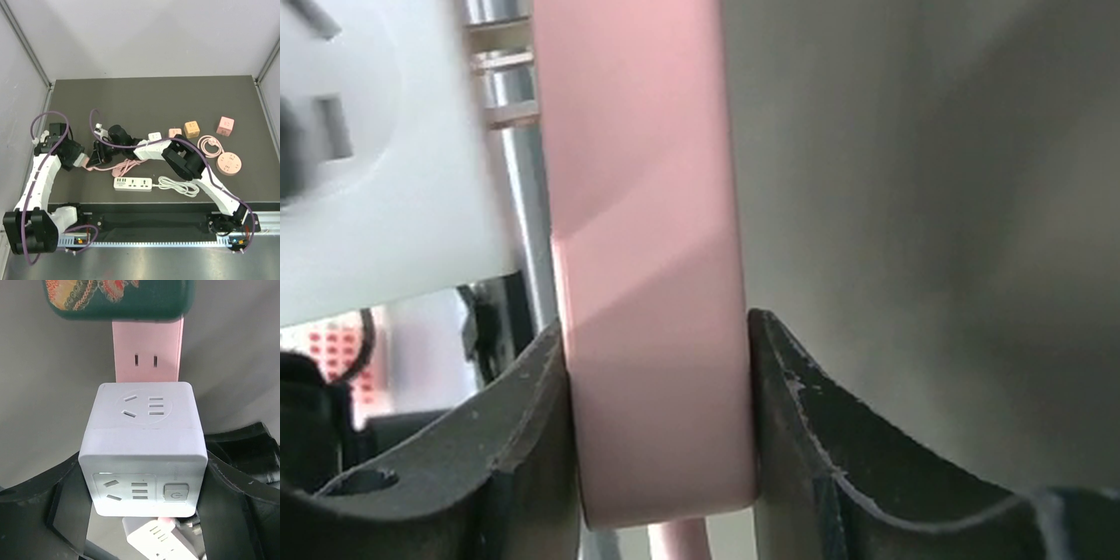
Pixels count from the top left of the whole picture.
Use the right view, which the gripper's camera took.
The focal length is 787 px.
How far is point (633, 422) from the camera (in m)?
0.11
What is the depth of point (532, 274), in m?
0.34
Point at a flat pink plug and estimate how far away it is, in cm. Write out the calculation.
Location: (635, 133)
Opposite edges: (543, 131), (725, 115)
Size in pixels = sqrt((725 - 543)**2 + (131 - 115)**2) = 183 px
True size ~ 2.5 cm
Depth = focal length * true size / size in pixels = 787 * 2.5 / 183 = 10.8 cm
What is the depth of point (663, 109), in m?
0.11
